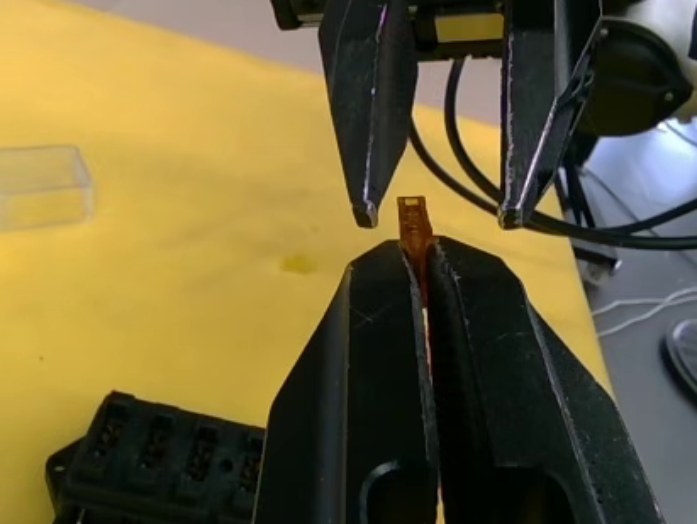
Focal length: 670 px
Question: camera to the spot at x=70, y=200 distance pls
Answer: 12.5 inches

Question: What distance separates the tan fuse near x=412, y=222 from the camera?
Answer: 3.8 inches

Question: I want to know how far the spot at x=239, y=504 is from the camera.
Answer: 8.2 inches

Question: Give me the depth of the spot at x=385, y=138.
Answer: 4.7 inches

